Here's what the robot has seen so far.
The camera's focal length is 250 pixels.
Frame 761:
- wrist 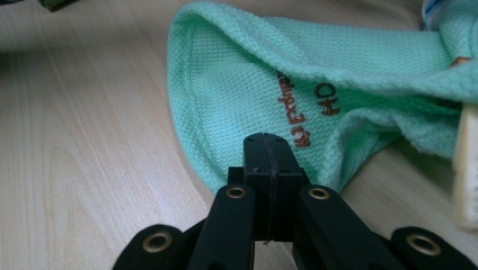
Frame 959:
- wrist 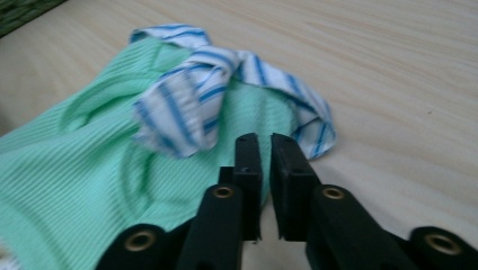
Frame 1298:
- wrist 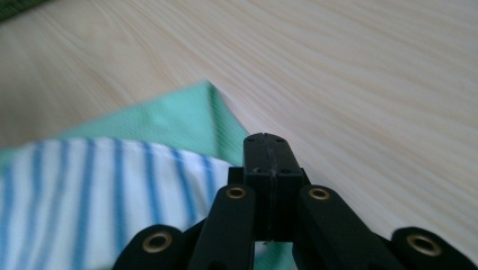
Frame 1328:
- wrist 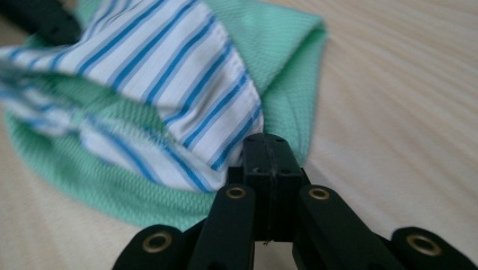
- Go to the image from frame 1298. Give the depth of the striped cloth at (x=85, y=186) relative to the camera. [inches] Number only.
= 5.7
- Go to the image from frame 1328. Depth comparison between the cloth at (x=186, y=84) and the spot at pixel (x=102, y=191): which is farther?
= cloth at (x=186, y=84)
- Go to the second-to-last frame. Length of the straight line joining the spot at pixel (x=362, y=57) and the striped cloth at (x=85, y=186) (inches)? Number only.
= 8.0
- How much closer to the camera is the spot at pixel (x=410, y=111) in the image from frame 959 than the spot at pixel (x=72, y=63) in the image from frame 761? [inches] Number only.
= 1.8
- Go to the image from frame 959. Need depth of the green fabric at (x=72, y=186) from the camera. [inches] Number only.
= 4.2
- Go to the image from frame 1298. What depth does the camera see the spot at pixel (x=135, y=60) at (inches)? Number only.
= 7.8
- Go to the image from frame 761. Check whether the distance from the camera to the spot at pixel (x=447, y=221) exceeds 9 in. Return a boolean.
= False
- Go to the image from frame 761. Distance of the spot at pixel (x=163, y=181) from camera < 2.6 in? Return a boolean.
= False
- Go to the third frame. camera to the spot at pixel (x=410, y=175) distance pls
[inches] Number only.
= 5.2
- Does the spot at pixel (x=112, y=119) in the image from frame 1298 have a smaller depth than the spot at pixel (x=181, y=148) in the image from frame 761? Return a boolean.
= False
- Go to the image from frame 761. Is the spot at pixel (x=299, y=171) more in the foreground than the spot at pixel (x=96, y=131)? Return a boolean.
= True
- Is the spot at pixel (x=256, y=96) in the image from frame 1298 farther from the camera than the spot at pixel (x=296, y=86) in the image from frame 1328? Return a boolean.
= True
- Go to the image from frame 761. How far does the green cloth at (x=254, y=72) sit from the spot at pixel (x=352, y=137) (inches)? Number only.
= 2.1
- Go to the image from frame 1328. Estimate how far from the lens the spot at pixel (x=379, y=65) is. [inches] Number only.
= 5.3
